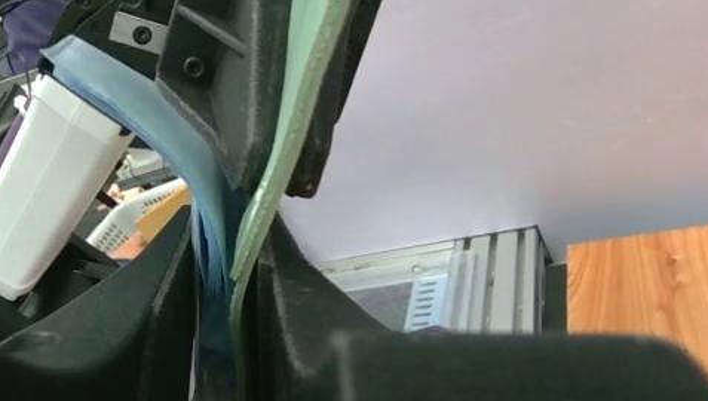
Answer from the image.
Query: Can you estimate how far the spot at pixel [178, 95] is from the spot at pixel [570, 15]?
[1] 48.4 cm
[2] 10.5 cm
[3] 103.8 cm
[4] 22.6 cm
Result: 1
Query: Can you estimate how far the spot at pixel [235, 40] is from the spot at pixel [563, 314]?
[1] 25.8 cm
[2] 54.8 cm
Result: 2
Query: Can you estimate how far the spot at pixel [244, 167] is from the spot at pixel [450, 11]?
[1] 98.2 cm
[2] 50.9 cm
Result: 2
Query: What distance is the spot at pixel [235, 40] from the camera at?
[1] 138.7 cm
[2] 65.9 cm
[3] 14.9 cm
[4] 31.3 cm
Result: 3
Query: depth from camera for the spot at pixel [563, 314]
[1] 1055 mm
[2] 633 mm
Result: 2
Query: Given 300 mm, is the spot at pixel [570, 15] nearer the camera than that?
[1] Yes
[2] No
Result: 2
